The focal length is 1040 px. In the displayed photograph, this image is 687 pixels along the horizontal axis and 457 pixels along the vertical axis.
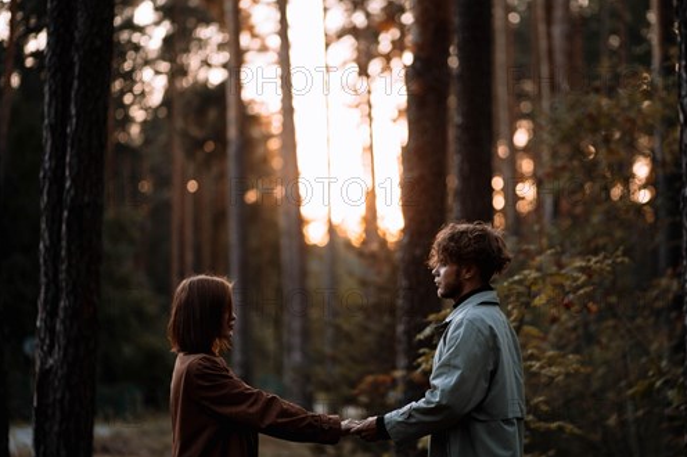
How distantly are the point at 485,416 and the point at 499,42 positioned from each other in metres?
27.1

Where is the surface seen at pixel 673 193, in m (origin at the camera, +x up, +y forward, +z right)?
(0.44, 12.85, 4.11)

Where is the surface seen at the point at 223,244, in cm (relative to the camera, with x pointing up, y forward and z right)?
(-60, 3926, -451)

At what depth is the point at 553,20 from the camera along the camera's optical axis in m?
24.5

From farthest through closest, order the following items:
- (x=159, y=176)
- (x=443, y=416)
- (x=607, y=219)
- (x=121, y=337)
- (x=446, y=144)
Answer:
(x=159, y=176), (x=121, y=337), (x=607, y=219), (x=446, y=144), (x=443, y=416)

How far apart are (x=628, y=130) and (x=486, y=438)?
854 centimetres

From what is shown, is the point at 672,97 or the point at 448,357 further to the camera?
the point at 672,97

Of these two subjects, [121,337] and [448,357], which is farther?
[121,337]

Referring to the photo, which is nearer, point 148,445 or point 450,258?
point 450,258

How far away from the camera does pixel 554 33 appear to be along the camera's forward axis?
2292 centimetres

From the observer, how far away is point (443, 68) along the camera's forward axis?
1126 cm

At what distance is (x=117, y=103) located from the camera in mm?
29740

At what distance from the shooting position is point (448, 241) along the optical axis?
194 inches

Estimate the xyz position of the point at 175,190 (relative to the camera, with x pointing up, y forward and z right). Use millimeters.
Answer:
(1337, 36666, -5906)

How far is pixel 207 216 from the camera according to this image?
41.4 metres

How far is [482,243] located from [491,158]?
6.64m

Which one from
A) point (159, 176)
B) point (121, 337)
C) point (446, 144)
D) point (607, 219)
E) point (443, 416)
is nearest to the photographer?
point (443, 416)

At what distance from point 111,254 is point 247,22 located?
7.85m

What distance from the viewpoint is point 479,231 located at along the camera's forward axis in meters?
4.92

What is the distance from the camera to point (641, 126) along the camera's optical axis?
41.5ft

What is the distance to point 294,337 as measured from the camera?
87.7 feet

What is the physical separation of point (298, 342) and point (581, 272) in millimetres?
18421

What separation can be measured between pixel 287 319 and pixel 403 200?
17749 mm
